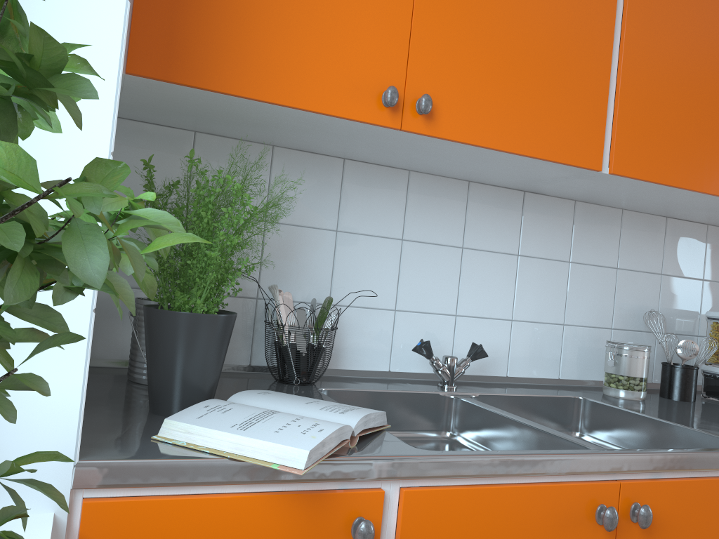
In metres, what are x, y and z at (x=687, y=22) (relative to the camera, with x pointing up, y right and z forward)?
(0.59, 0.85, 1.52)

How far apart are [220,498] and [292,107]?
2.26 ft

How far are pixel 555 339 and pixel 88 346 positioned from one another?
4.73 ft

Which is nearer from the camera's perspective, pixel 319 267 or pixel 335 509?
pixel 335 509

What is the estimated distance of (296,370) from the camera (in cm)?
143

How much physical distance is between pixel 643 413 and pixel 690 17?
38.0 inches

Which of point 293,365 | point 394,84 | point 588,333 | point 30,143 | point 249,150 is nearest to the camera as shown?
point 30,143

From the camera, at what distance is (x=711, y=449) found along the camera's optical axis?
115 centimetres

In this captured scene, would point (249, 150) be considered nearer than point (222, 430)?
No

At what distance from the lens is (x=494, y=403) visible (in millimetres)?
1545

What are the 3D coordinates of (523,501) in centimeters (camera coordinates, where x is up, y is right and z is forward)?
(-37, 28, 97)

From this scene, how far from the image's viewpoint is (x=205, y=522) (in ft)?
2.57

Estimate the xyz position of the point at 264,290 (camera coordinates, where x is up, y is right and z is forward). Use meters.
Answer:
(-0.07, -0.18, 1.50)

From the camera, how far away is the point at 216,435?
2.71 feet

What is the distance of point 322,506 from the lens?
842 millimetres

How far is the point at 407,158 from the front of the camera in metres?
1.50

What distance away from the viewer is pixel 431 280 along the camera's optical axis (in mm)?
1670

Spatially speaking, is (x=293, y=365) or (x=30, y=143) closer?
(x=30, y=143)

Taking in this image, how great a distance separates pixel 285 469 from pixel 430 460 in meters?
0.24

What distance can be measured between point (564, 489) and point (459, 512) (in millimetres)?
197

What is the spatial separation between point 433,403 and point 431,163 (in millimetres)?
582

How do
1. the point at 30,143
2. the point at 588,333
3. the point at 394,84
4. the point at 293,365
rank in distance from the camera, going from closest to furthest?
1. the point at 30,143
2. the point at 394,84
3. the point at 293,365
4. the point at 588,333

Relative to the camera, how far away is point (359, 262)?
5.22 ft
